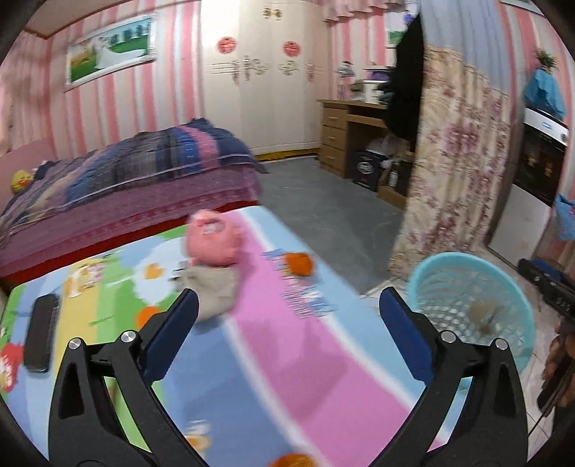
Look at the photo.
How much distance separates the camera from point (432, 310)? 351 mm
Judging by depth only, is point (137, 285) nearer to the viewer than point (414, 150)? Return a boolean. true
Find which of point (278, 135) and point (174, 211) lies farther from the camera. point (278, 135)
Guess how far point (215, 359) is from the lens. 197 mm
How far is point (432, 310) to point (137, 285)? 529 mm
